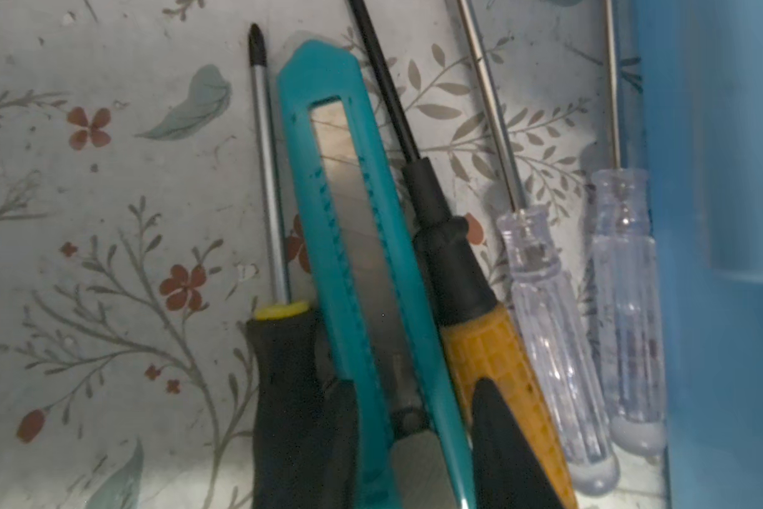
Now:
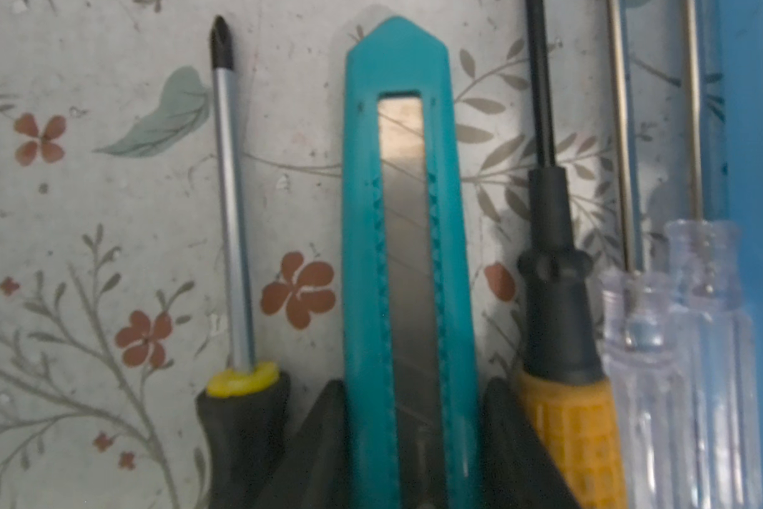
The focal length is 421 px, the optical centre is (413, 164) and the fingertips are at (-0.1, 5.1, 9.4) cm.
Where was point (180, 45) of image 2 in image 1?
[203, 47]
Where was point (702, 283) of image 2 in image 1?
[620, 217]
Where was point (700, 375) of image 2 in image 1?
[618, 286]
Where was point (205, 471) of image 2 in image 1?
[239, 389]
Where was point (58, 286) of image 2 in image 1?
[110, 248]
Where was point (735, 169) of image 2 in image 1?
[647, 129]
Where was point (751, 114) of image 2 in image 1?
[655, 86]
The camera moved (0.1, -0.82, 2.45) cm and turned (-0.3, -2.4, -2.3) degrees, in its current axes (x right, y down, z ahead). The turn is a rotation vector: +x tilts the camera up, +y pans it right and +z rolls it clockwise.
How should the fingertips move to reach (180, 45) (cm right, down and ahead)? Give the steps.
In image 1: (203, 47)
Lens distortion: small
Without the rotation = (203, 47) rotated by (0.3, 2.4, 2.3) degrees = (229, 39)
Disparity in x = 229 - 180 = 49 px
Pixels from centre = 229 - 413 = -184 px
Depth = (focal length * move right - pixels from centre * move ahead) / disparity = (421 * 0.1 - (-184) * 2.45) / 49 = (42.1 - (-450.8)) / 49 = 492.9 / 49 = 10.1 cm
Right of the camera: about -5.6 cm
Down from the camera: about -2.7 cm
Offset = (right, down, depth) - fingertips = (-5.6, -2.7, 10.1) - (-0.1, 5.1, 9.4) = (-5.5, -7.8, 0.7) cm
Between the fingers? no
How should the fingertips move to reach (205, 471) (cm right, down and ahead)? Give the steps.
In image 1: (239, 389)
Lens distortion: small
Without the rotation = (239, 389) rotated by (0.3, 2.4, 2.3) degrees = (251, 376)
Disparity in y = 376 - 471 = -95 px
Pixels from centre = 376 - 164 = 212 px
Depth = (focal length * move down - pixels from centre * move ahead) / disparity = (421 * (-0.82) - 212 * 2.45) / (-95) = (-345.22 - 519.4) / (-95) = -864.62 / (-95) = 9.1 cm
Right of the camera: about -4.5 cm
Down from the camera: about 6.2 cm
Offset = (right, down, depth) - fingertips = (-4.5, 6.2, 9.1) - (-0.1, 5.1, 9.4) = (-4.4, 1.1, -0.3) cm
Between the fingers? maybe
